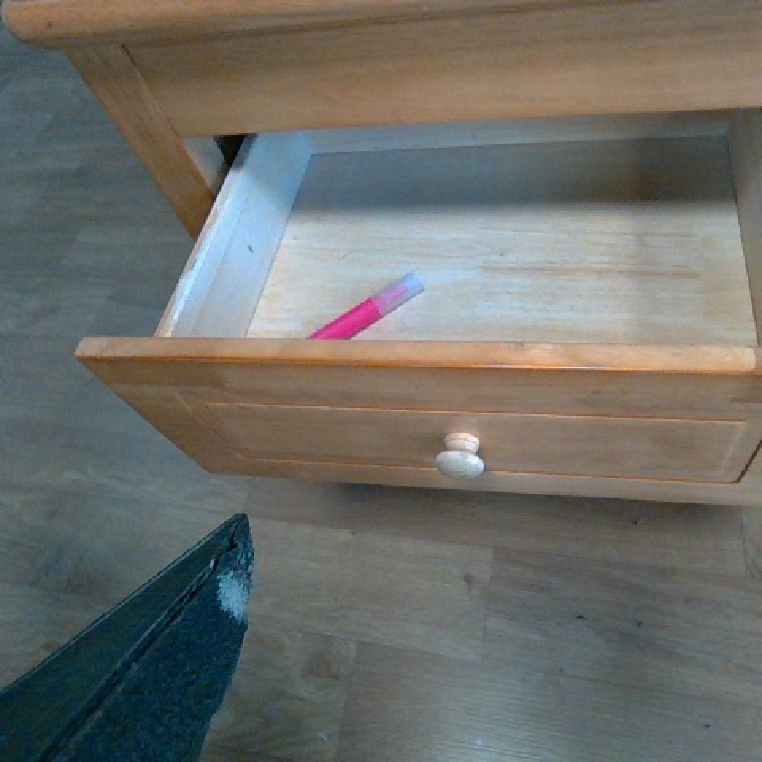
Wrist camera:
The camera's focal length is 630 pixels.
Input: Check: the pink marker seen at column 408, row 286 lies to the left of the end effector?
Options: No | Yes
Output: Yes
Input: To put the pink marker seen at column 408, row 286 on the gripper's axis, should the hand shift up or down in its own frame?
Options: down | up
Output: down
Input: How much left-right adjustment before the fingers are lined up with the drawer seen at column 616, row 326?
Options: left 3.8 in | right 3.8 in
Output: right 3.8 in
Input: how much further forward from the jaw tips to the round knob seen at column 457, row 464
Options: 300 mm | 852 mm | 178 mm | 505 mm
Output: 178 mm
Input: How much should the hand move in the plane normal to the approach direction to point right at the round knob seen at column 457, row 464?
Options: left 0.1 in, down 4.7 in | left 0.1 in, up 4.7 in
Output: left 0.1 in, down 4.7 in
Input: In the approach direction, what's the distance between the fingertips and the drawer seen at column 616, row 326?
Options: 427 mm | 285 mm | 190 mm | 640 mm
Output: 285 mm
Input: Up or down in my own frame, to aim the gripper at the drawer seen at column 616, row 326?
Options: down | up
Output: down
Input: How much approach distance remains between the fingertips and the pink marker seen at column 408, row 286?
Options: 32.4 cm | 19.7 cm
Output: 32.4 cm
